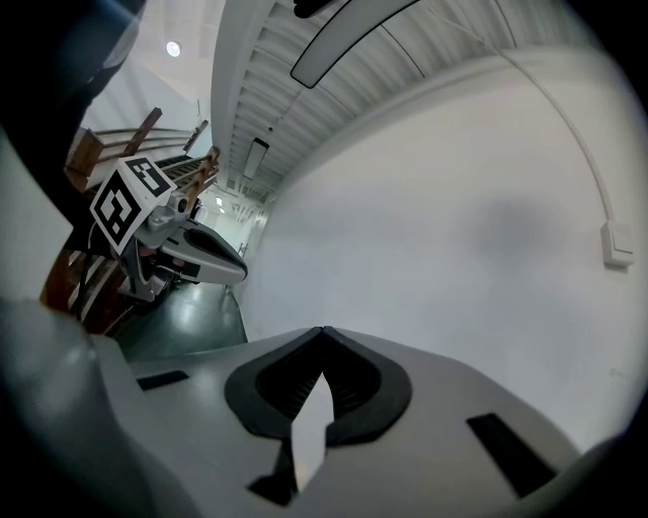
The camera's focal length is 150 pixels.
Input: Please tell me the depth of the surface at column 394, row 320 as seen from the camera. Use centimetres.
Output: 44.7 cm.
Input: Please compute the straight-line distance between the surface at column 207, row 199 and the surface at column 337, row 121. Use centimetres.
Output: 561.1 cm.
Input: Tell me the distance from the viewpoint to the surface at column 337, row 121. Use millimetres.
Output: 1266 mm.
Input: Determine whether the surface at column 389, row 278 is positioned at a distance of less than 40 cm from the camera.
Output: No.
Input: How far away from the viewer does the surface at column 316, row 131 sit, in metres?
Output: 1.454 m.
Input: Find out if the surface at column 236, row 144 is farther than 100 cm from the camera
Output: Yes.
